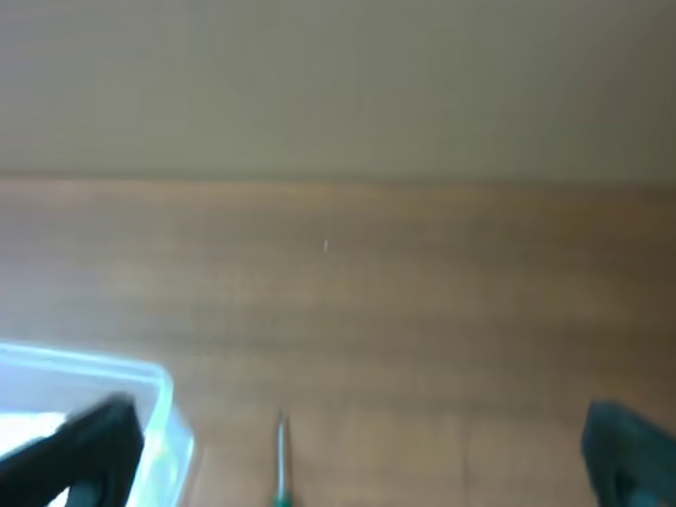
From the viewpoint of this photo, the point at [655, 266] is 453mm away.
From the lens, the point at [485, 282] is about 450mm away.
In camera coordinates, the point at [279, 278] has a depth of 464mm.
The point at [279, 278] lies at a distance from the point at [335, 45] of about 233mm.
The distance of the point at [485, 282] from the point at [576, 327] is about 93mm.
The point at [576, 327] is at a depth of 411mm.
